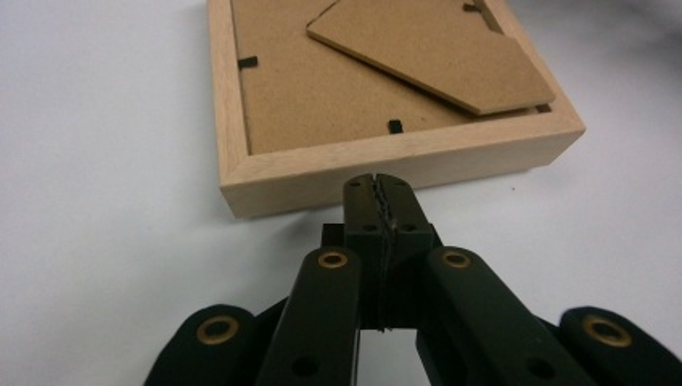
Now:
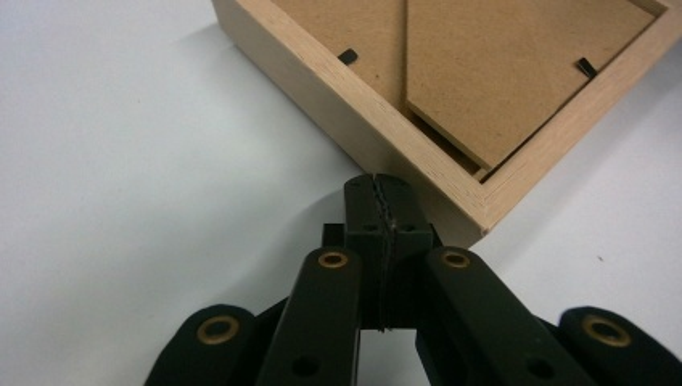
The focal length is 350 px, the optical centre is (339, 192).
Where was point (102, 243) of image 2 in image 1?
[105, 167]
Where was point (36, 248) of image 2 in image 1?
[50, 170]
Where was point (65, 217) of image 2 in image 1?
[74, 148]
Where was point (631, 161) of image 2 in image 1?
hidden
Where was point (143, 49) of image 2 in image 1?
[140, 21]
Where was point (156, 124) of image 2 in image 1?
[151, 79]
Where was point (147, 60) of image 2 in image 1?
[143, 30]
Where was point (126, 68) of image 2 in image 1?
[125, 36]
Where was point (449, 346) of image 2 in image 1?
on the gripper
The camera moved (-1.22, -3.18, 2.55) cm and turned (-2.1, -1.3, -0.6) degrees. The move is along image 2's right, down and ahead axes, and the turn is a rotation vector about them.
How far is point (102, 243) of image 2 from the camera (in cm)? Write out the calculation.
Same point in image 1: (105, 167)
Lens distortion: small
Without the rotation = (105, 167) rotated by (2.1, 1.3, 0.6) degrees = (116, 152)
Parallax in y = 152 − 243 = -91 px
Pixels from centre = 152 − 192 = -40 px
Depth = (focal length × move down − pixels from centre × move ahead) / parallax = (350 × (-3.18) − (-40) × 2.55) / (-91) = (-1113 − (-102)) / (-91) = -1011 / (-91) = 11.1 cm
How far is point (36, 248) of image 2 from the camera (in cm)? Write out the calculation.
Same point in image 1: (50, 170)
Lens distortion: small
Without the rotation = (50, 170) rotated by (2.1, 1.3, 0.6) degrees = (63, 155)
Parallax in y = 155 − 248 = -93 px
Pixels from centre = 155 − 192 = -37 px
Depth = (focal length × move down − pixels from centre × move ahead) / parallax = (350 × (-3.18) − (-37) × 2.55) / (-93) = (-1113 − (-94.35)) / (-93) = -1018.65 / (-93) = 11.0 cm
